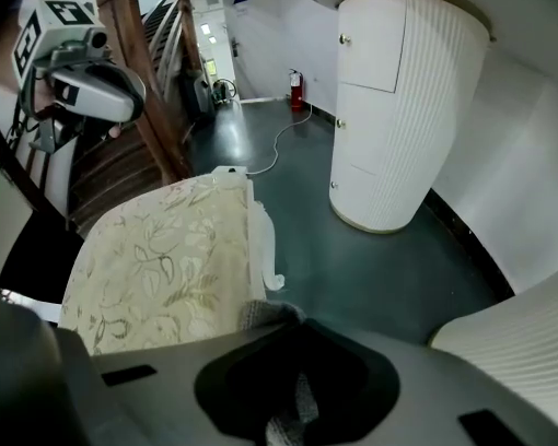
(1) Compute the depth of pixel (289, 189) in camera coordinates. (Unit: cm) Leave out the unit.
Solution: 84.5
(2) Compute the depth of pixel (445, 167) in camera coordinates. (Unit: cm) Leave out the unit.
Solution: 49.3
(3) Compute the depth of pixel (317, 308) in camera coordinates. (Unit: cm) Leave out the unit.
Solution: 45.8
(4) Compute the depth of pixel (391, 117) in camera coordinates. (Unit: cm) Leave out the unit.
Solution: 30.0
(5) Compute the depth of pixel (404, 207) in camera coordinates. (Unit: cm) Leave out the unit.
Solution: 46.7
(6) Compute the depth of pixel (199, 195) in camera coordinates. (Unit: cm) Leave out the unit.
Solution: 16.1
